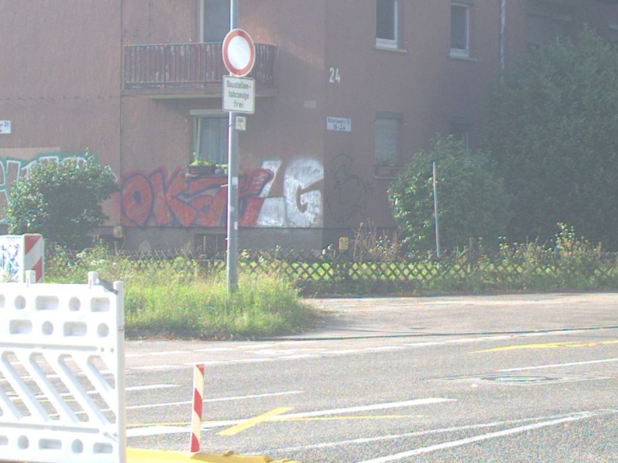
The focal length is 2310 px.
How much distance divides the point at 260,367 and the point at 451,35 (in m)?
30.7

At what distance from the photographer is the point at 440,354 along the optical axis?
24.3m

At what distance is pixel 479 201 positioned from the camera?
45714mm

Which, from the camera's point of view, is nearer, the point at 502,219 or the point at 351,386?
the point at 351,386

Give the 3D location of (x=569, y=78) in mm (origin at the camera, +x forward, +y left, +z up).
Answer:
(49751, -5633, 3286)

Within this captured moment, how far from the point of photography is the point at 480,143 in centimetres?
4682

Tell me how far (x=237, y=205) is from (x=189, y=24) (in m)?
4.08

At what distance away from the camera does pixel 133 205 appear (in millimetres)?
51086

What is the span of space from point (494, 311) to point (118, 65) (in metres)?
21.8

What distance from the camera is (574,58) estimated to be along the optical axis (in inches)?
1989

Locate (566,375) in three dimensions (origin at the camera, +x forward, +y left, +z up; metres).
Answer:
(20.93, -2.34, -1.30)

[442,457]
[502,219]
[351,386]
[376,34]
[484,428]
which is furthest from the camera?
[376,34]

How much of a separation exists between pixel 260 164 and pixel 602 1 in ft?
40.1

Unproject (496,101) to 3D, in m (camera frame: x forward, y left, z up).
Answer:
(53.97, -4.39, 3.03)

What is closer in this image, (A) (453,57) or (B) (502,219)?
(B) (502,219)

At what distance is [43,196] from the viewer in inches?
1807

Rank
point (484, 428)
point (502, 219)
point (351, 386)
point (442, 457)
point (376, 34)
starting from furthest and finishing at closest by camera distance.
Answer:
point (376, 34)
point (502, 219)
point (351, 386)
point (484, 428)
point (442, 457)

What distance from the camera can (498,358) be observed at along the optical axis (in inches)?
915

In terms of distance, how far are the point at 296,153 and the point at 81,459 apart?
1448 inches

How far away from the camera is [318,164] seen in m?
48.5

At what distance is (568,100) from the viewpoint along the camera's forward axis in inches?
1957

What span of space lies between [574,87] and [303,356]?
26208 millimetres

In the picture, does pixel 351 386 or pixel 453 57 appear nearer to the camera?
pixel 351 386
